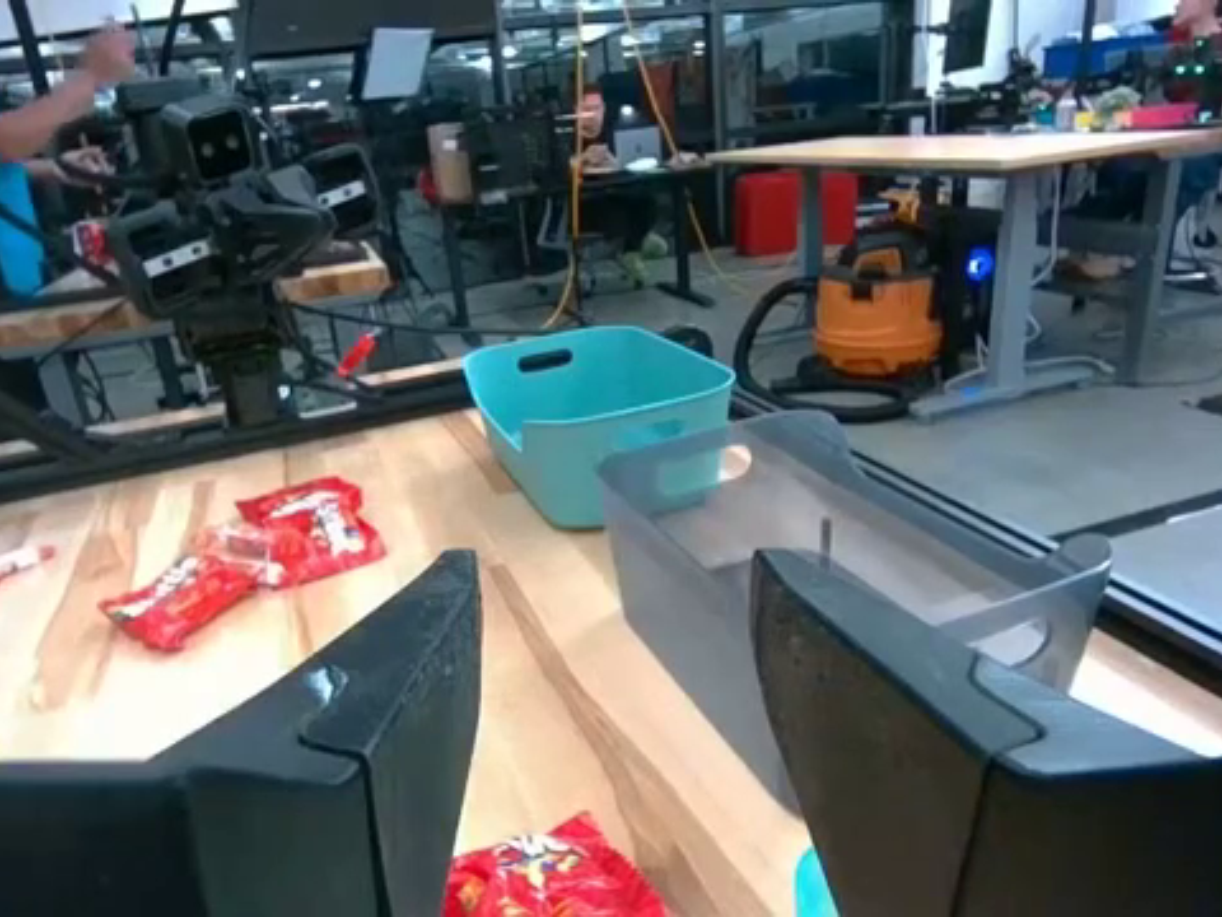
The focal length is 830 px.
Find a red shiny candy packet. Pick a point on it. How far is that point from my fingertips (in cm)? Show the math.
Where the fingertips would meet: at (637, 597), depth: about 10.9 cm
Red shiny candy packet: at (197, 589), depth: about 47.0 cm
Forward = object depth - fingertip depth = 47.0 - 10.9 = 36.1 cm
Right of the fingertips: about -21.5 cm
Down from the fingertips: about 5.8 cm
Total distance = sqrt(forward^2 + right^2 + down^2) = sqrt(36.1^2 + (-21.5)^2 + 5.8^2) = 42.4 cm
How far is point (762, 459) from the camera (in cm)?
45.0
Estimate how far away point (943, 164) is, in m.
2.454
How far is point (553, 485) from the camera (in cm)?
50.6
